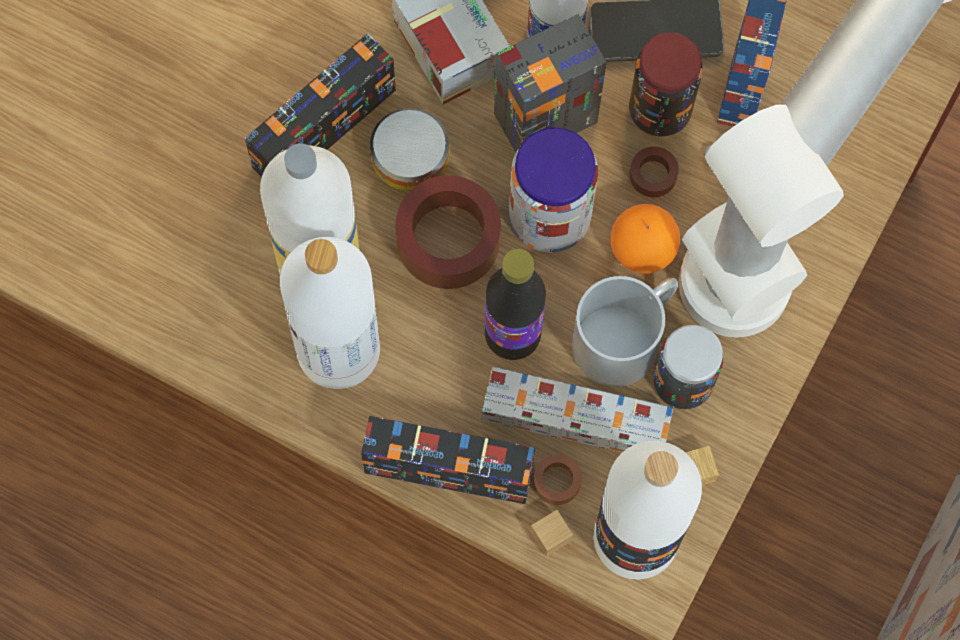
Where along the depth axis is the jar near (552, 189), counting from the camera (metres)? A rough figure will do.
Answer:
2.3 meters
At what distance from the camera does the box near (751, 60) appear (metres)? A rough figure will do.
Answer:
2.3 meters
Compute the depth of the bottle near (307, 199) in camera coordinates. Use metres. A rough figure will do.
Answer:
2.2 meters
